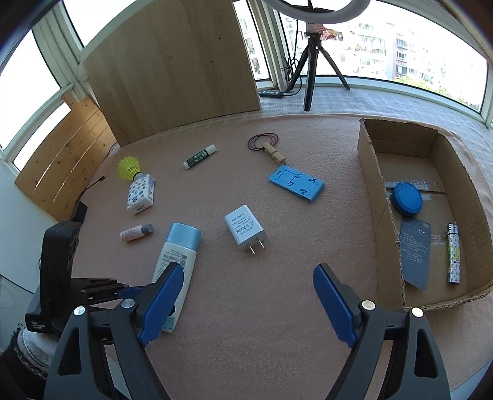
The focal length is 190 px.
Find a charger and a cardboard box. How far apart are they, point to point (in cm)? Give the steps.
Charger: pixel (242, 222), depth ≈ 22.9 cm
Cardboard box: pixel (396, 152), depth ≈ 23.3 cm
Gap across the image ≈ 28.0 cm
Depth gap = 23.3 - 22.9 = 0.4 cm
Straight-line distance = sqrt(gap across the image^2 + depth gap^2) = sqrt(28.0^2 + 0.4^2) = 28.0 cm
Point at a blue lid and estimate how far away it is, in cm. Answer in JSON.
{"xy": [184, 235], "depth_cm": 23.8}
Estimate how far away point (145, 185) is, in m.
0.33
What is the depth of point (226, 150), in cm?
35.3
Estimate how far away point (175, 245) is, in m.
0.23
